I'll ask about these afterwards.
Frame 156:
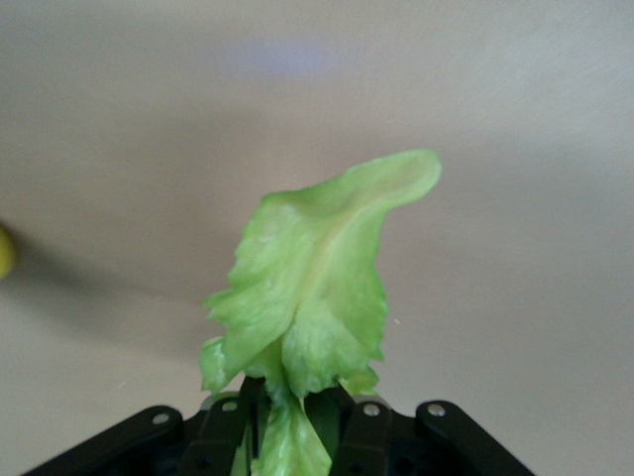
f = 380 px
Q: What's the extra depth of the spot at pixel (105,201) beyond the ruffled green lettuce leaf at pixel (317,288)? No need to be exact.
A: About 7 centimeters.
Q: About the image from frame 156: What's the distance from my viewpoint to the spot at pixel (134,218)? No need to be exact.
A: I'd estimate 20 centimeters.
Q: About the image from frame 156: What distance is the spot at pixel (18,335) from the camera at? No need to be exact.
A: Depth: 23 centimeters.
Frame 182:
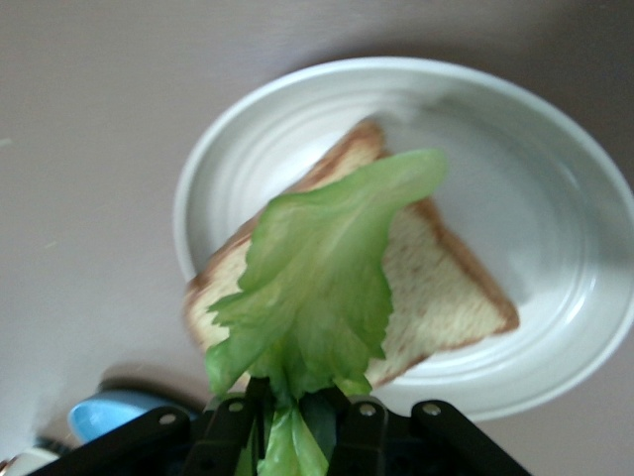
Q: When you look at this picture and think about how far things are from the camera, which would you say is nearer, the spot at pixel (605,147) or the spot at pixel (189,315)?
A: the spot at pixel (605,147)
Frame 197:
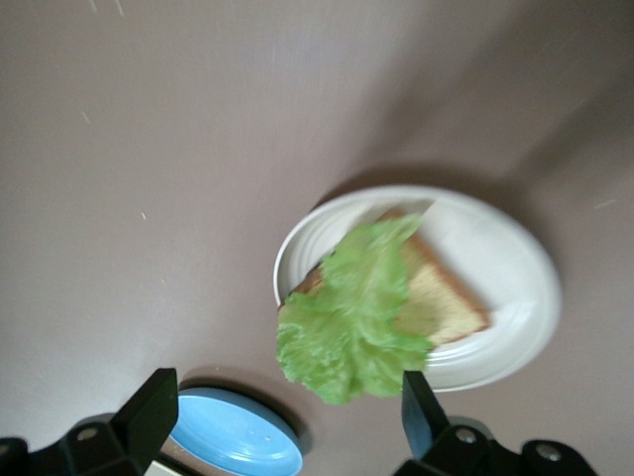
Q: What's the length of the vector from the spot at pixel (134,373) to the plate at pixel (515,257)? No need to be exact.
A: Roughly 48 centimeters.
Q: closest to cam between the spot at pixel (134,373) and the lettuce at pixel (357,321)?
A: The closer one is the lettuce at pixel (357,321).
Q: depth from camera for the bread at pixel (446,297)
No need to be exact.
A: Its depth is about 26 centimeters.
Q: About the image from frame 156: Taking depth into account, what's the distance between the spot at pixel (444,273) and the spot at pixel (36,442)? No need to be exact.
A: 31 centimeters
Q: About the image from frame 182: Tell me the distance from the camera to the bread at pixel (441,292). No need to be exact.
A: 16 centimeters, roughly.
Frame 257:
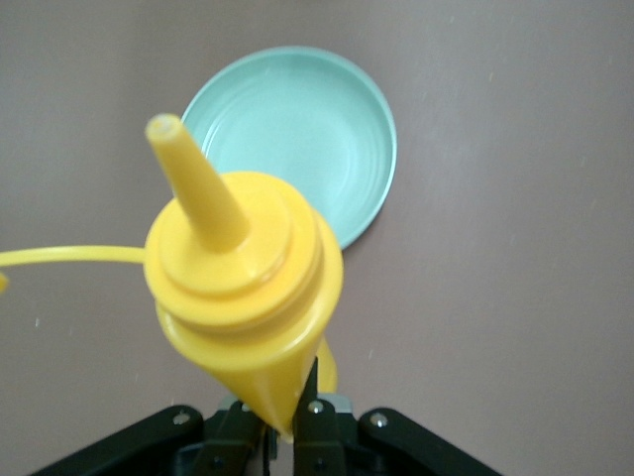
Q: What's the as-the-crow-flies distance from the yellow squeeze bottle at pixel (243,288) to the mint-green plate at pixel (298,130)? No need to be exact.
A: ~30 centimeters
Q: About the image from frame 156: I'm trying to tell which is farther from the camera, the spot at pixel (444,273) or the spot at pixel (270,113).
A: The spot at pixel (444,273) is farther.
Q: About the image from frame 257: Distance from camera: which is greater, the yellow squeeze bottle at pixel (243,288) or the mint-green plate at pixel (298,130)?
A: I think the mint-green plate.
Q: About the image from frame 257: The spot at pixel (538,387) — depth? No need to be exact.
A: The camera is 29 centimeters from the spot at pixel (538,387).
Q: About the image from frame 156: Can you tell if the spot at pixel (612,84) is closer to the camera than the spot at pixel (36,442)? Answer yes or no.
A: Yes.
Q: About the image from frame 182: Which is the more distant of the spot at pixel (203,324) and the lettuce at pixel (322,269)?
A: The spot at pixel (203,324) is farther.
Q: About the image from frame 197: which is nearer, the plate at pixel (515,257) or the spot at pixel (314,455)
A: Closer: the plate at pixel (515,257)
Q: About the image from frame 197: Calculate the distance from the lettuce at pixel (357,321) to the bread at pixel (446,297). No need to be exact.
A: Best guess: 6 centimeters.
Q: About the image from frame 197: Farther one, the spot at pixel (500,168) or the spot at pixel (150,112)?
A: I'd go with the spot at pixel (150,112).
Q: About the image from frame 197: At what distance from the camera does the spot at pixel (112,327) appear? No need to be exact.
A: 45 centimeters or so.
